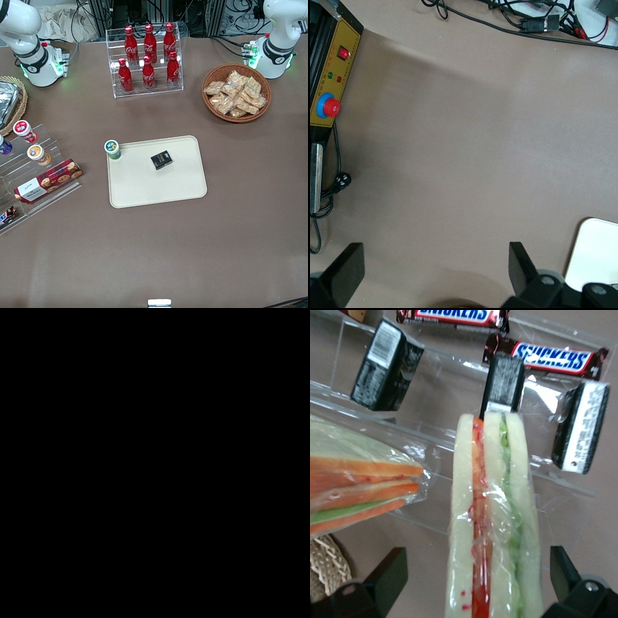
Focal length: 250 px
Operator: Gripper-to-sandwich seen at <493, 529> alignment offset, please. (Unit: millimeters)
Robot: 9 millimeters right and 21 millimeters up.
